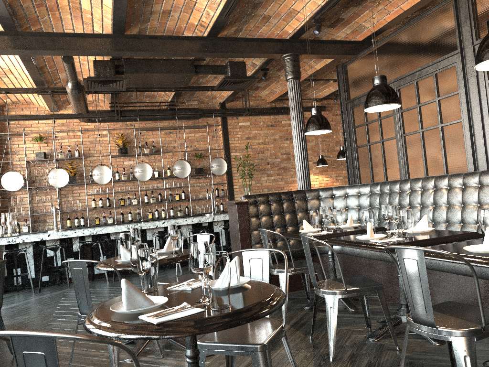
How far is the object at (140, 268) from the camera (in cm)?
193.5
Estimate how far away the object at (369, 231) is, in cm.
329.7
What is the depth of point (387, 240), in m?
3.107
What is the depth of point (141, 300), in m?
1.671
